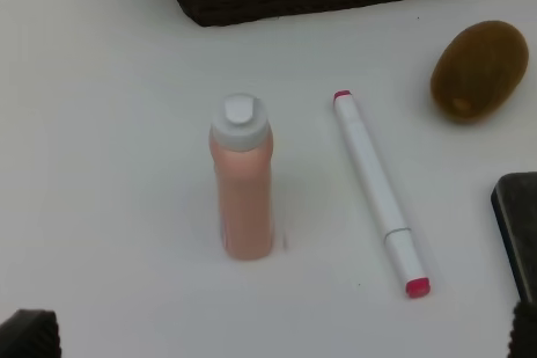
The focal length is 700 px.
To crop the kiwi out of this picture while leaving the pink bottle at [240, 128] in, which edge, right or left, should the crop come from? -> right
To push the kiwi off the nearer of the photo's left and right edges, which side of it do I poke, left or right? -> left
